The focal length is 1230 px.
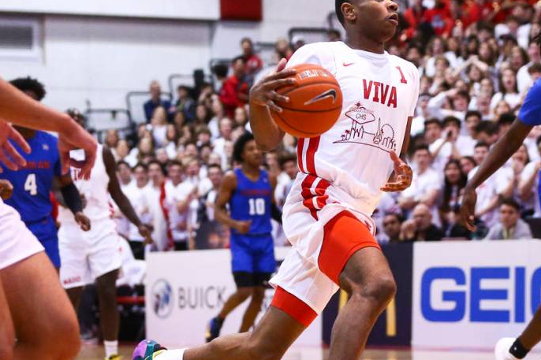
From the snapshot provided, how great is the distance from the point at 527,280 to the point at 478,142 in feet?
6.78

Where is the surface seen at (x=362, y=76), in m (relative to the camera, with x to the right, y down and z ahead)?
(0.41, -0.46, 5.46)

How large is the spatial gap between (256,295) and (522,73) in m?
4.73

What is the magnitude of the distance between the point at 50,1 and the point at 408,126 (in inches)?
777

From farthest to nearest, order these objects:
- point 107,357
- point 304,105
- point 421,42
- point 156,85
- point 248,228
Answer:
point 156,85 > point 421,42 > point 248,228 > point 107,357 > point 304,105

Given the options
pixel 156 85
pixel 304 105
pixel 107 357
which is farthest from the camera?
pixel 156 85

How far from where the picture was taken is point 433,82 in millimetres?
17237

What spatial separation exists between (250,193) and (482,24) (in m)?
6.16

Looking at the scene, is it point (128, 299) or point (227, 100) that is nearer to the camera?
point (128, 299)

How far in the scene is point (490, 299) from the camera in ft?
40.8

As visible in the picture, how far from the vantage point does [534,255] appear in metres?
12.1

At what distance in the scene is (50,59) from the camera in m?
24.8

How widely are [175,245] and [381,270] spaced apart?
1235 centimetres

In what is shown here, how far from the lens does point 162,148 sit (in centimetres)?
2070

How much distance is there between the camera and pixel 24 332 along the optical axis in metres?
3.80

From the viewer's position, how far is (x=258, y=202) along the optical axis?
40.9 feet

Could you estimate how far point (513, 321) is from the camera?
12.2 meters

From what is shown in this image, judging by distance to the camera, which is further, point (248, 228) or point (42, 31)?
point (42, 31)

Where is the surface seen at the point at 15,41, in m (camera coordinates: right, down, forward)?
(-5.09, -2.77, 24.71)

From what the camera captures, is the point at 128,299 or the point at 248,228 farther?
the point at 128,299

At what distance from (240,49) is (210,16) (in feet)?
3.26

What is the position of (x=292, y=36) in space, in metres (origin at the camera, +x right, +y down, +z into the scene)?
(0.45, -2.88, 24.86)

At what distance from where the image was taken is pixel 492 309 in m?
12.4
